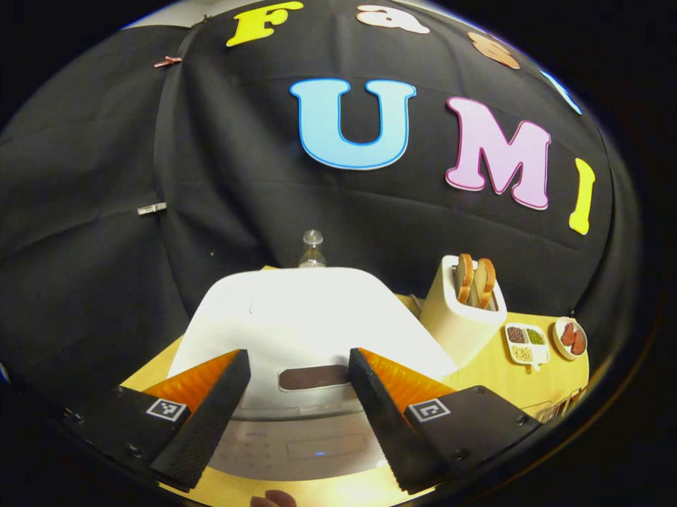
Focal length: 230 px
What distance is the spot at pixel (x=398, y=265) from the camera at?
About 24.5 in from the camera.
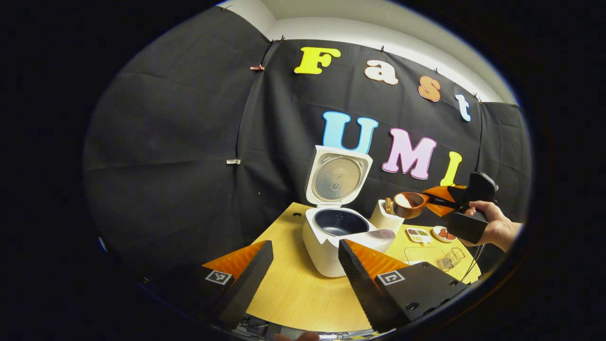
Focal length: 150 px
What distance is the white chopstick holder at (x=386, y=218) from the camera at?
About 22.2 in from the camera.
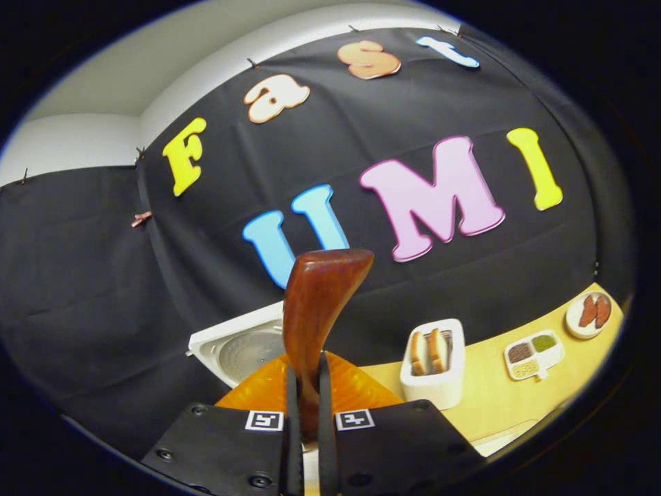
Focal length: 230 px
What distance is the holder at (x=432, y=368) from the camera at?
About 13.2 in from the camera.
